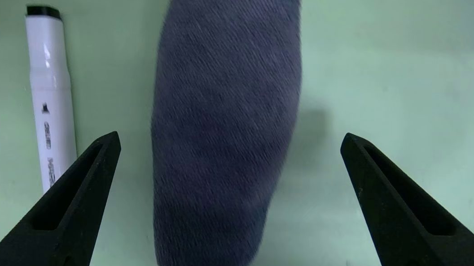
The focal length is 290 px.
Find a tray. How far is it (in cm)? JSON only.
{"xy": [386, 59], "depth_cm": 13.5}
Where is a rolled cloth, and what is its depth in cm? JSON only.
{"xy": [224, 135], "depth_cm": 10.5}
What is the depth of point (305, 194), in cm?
15.3
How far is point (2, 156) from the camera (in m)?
0.162
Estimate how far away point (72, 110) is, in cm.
14.8
